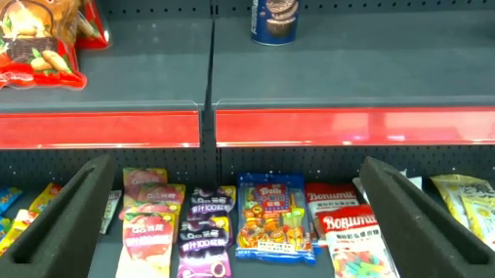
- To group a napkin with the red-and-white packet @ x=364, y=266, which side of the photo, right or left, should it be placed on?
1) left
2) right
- 2
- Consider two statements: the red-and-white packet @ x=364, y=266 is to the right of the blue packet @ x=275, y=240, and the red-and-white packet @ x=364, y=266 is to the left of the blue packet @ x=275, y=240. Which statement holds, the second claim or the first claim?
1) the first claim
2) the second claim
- 1
